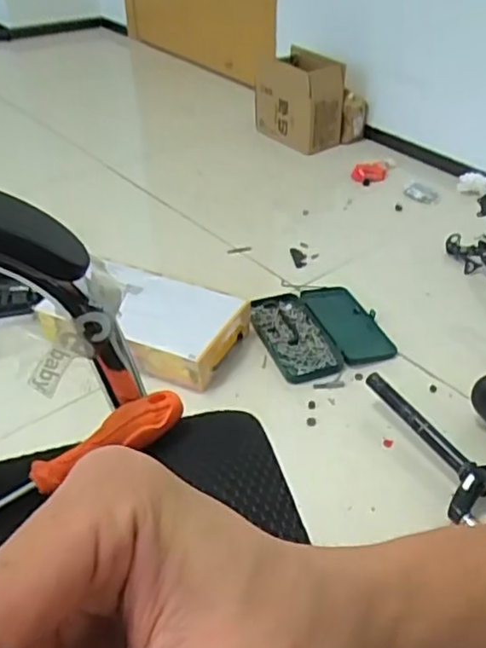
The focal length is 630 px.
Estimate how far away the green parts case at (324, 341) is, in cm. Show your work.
Opposite edges: (264, 345), (374, 315)
Real size ≈ 23.2 cm
Apparent size = √((374 - 264)² + (345 - 315)²) = 114 px
Depth = focal length · real size / apparent size = 630 · 23.2 / 114 = 128.2 cm
